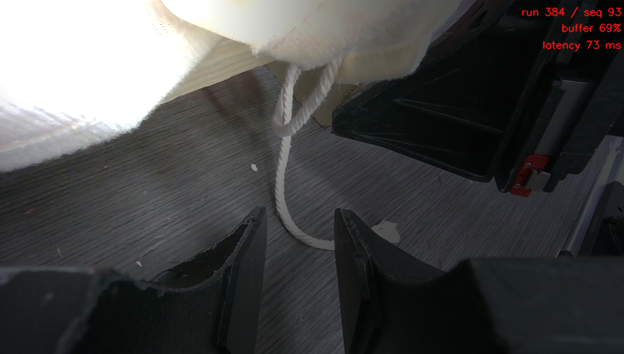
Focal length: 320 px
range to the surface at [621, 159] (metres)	0.42
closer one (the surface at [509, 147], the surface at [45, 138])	surface at [45, 138]
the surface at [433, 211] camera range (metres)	0.24
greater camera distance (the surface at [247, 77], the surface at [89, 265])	surface at [247, 77]
